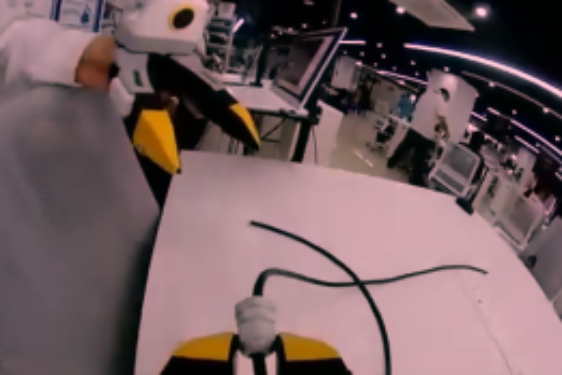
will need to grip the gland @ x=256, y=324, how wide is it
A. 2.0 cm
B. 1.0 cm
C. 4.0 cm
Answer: A
